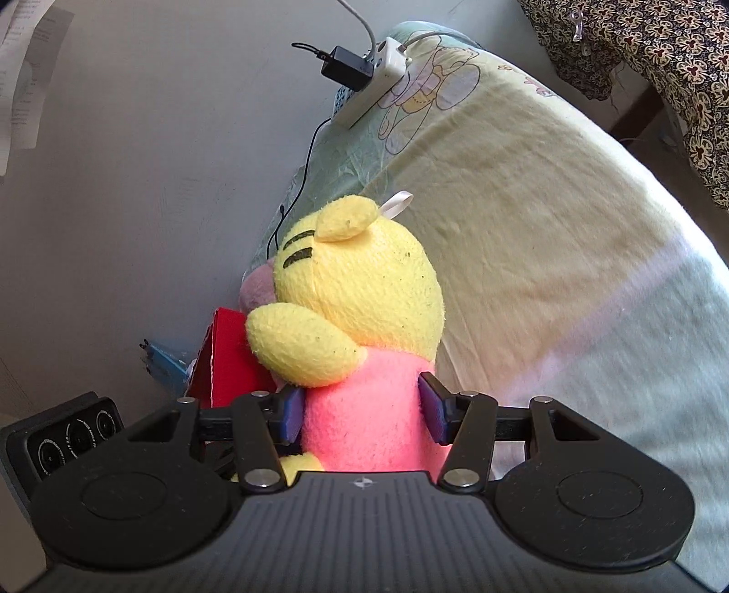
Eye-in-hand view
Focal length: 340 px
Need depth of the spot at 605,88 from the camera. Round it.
0.53 metres.

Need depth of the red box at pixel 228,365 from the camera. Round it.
0.36 metres.

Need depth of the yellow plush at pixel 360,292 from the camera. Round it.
0.12 metres.

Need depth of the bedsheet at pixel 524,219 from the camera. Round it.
0.21 metres.

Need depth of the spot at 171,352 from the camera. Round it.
1.11 metres.

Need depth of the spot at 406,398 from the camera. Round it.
0.12 metres.

